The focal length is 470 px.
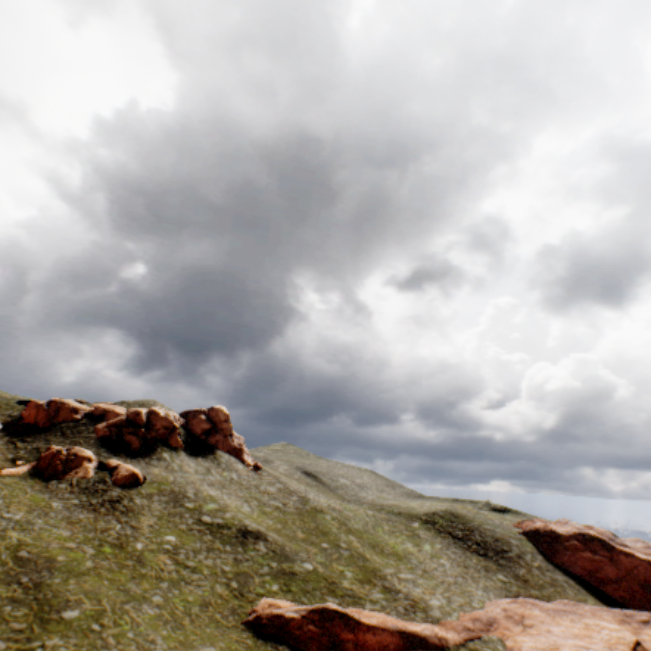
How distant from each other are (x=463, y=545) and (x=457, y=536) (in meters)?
1.98

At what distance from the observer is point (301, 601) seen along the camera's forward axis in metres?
43.9

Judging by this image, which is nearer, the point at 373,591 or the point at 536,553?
the point at 373,591

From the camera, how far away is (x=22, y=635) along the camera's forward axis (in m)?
31.3

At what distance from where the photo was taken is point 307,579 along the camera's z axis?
47.4 metres

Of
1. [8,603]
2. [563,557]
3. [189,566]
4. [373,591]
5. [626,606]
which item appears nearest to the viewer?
[8,603]

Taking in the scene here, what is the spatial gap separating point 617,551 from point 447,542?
25267 millimetres

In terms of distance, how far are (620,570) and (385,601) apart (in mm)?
40619

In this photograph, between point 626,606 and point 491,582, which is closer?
point 491,582

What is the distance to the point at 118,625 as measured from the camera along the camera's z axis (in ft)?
112

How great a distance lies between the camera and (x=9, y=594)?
35.0 meters

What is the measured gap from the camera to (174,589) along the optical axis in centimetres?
4095

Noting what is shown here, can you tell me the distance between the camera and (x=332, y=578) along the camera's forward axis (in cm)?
4884

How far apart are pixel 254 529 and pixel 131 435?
22.3 meters

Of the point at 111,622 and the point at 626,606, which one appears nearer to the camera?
the point at 111,622

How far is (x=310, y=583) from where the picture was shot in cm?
4682

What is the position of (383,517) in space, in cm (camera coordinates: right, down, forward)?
(922, 3017, 7159)

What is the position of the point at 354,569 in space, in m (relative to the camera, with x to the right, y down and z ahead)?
(3.38, 27.59, 51.81)

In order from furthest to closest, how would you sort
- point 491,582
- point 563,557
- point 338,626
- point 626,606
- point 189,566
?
point 563,557, point 626,606, point 491,582, point 189,566, point 338,626

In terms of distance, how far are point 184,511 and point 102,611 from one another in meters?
19.1

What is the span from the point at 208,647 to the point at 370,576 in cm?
2141

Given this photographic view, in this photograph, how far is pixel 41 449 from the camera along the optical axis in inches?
2382

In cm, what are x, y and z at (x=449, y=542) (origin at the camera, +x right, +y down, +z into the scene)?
(1814, 3175, 6618)
